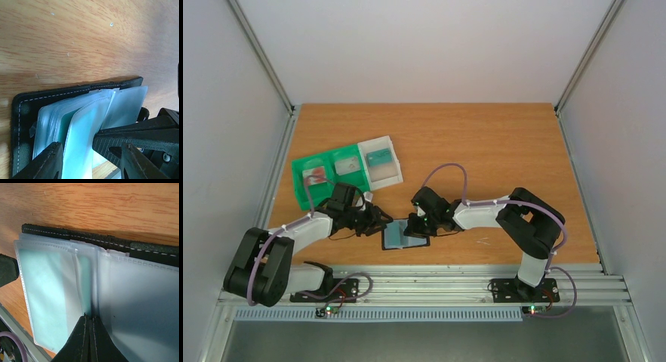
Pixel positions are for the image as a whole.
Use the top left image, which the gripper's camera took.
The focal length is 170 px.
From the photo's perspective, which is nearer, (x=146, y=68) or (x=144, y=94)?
(x=144, y=94)

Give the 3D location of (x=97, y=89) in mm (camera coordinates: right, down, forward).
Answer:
(7, 0, 134)

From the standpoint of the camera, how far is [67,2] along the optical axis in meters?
0.09

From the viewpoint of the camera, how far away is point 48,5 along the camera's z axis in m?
0.08

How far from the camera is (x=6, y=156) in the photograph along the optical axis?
0.10m

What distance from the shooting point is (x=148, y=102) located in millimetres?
267

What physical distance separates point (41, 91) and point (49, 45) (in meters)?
0.03

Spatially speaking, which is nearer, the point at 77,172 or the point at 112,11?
the point at 112,11

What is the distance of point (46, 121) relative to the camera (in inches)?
3.71

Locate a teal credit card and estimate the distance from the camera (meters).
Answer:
(79, 140), 0.124 meters

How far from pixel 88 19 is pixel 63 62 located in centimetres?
3.1

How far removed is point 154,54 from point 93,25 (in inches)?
5.06

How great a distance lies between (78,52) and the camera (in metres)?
0.11

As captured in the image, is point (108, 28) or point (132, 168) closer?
point (132, 168)

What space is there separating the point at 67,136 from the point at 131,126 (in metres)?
0.07

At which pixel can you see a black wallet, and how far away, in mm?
(20, 119), 88 mm

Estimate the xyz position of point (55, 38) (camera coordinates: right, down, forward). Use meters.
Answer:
(-0.018, -0.027, 0.090)

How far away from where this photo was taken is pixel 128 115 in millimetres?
181

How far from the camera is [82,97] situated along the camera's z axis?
116 millimetres
